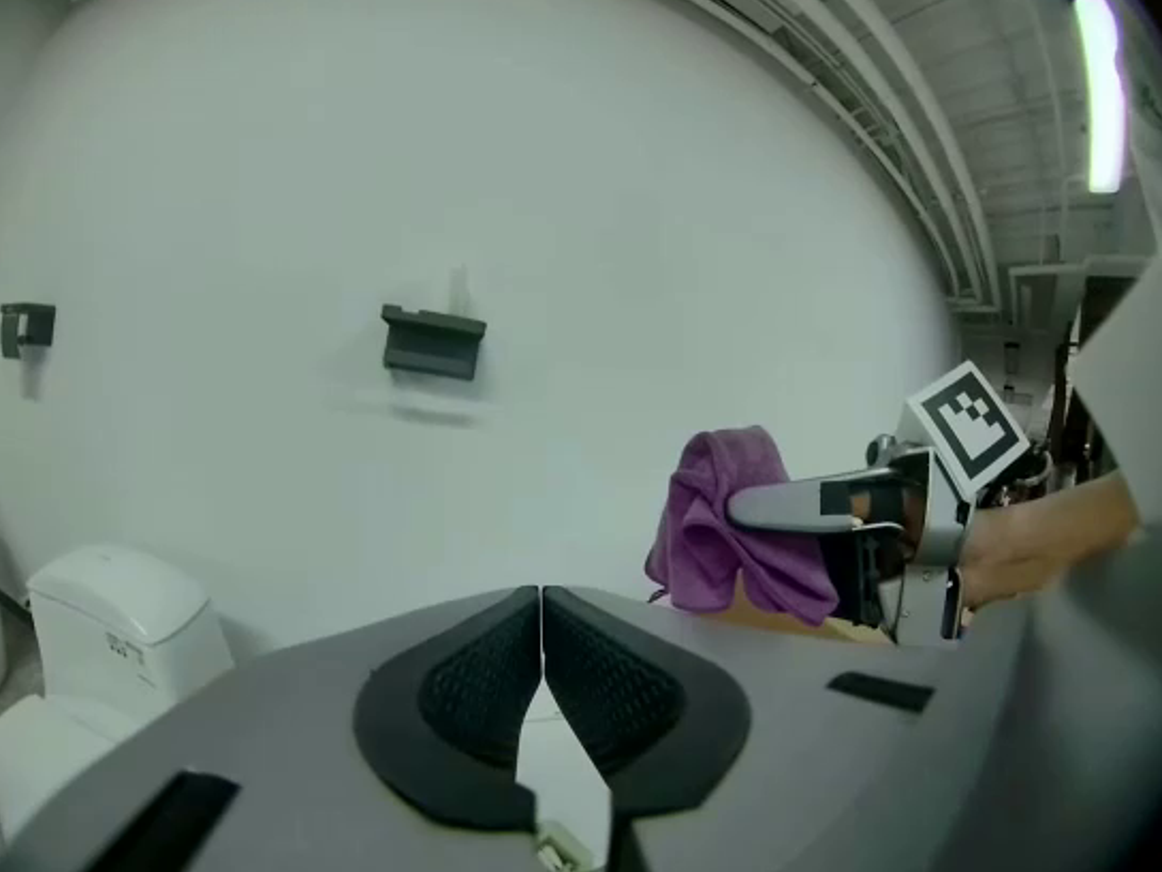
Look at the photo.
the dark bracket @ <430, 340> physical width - 95 millimeters.
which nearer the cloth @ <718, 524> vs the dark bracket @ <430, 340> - The cloth.
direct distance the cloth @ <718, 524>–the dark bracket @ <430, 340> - 472 millimeters.
